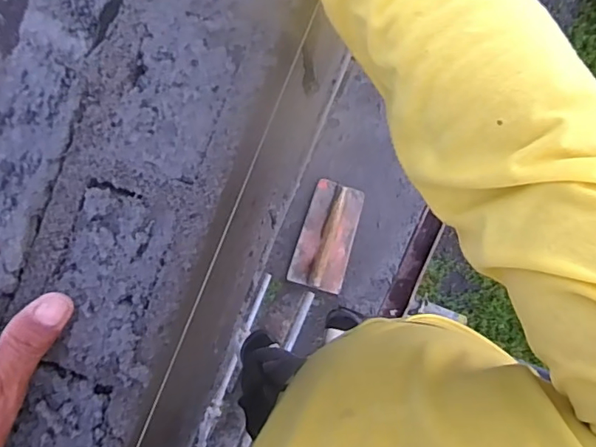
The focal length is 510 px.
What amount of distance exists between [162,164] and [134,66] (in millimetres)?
63

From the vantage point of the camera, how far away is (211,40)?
1.069 feet

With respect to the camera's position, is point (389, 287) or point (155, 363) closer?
point (155, 363)

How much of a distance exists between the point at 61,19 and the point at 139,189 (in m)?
0.537

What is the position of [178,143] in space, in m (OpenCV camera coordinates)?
(-0.072, -0.048, 0.323)

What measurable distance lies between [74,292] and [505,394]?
0.261m

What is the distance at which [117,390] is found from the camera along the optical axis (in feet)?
1.013

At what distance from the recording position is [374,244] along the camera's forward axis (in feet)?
4.652

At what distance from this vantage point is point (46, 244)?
0.320m

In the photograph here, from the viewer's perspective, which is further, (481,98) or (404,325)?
(404,325)

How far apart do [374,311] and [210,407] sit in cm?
77.6

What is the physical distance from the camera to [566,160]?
0.229m

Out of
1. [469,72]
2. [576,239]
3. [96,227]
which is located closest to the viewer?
[576,239]

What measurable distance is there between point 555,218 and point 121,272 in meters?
0.246

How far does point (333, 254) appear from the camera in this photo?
138.6 cm

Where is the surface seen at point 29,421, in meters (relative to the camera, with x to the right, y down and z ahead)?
(-0.163, 0.122, 0.315)

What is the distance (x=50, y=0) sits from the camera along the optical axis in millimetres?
739

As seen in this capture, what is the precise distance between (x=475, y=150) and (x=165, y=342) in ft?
0.712

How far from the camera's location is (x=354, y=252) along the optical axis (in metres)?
1.411

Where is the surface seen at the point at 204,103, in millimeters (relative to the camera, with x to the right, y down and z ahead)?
(-56, -72, 324)

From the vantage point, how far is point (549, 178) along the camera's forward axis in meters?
0.233

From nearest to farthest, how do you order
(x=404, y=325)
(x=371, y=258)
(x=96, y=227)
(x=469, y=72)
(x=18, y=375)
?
1. (x=469, y=72)
2. (x=18, y=375)
3. (x=96, y=227)
4. (x=404, y=325)
5. (x=371, y=258)
